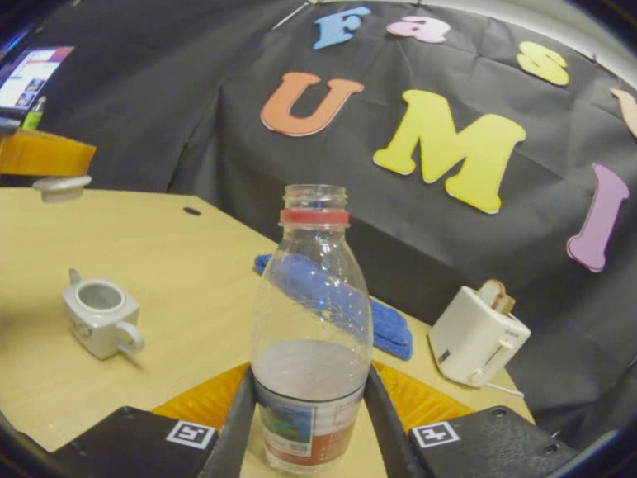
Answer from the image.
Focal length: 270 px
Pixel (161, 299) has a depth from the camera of 0.296 m.
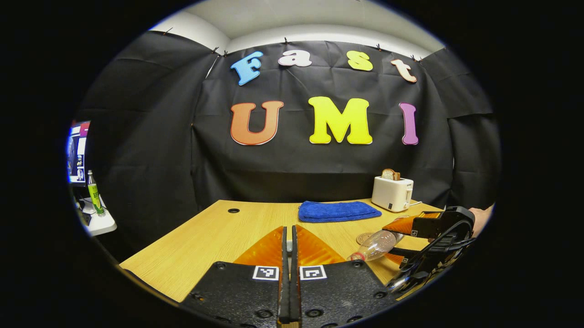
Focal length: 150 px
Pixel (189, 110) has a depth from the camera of 0.669 m.
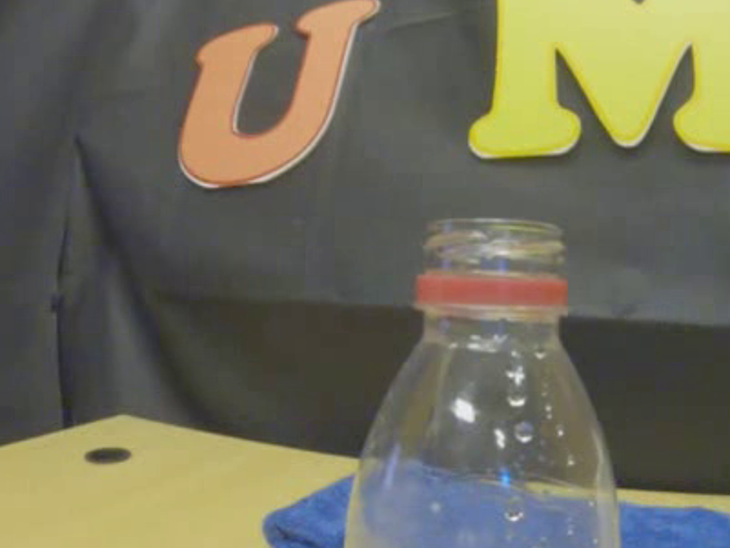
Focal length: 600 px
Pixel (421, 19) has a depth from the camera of 0.589 m.
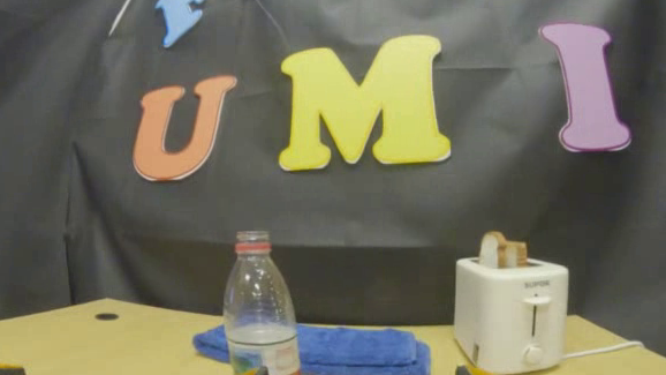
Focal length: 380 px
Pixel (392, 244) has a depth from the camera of 0.643 m.
